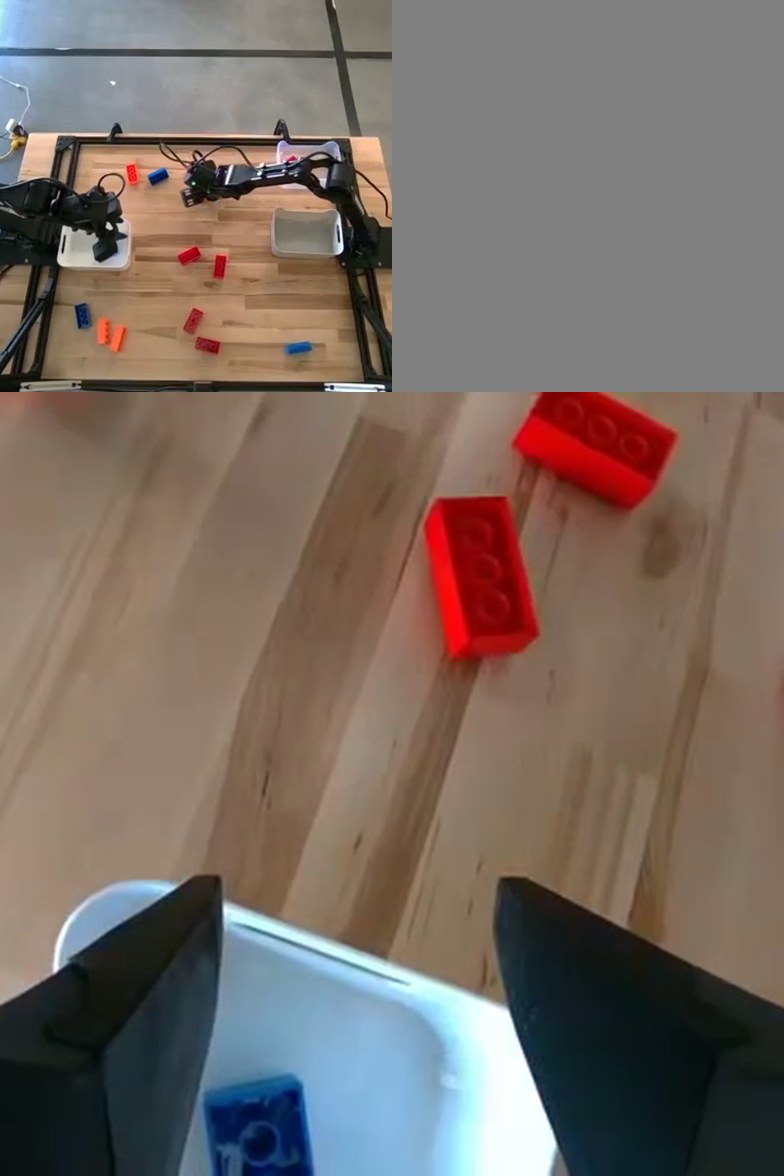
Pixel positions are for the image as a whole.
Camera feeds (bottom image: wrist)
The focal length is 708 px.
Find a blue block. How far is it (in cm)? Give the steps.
Location: (253, 1122)
Endpoints: (208, 1135), (305, 1124)
Span in the image = sqrt((305 - 208)**2 + (1135 - 1124)**2) = 98 px
True span ~ 3.1 cm
Distance from the camera = focal length * true span / span in the image = 708 * 3.1 / 98 = 22.4 cm
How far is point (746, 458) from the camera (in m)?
0.34
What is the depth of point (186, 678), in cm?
28.1
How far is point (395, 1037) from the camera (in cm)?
25.7
